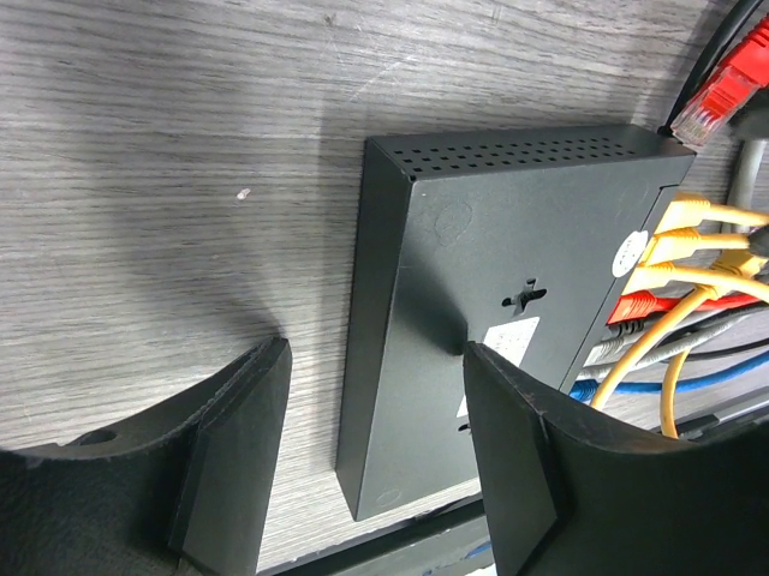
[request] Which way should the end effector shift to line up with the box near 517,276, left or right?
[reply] right
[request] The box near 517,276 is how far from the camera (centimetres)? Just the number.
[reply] 14.0
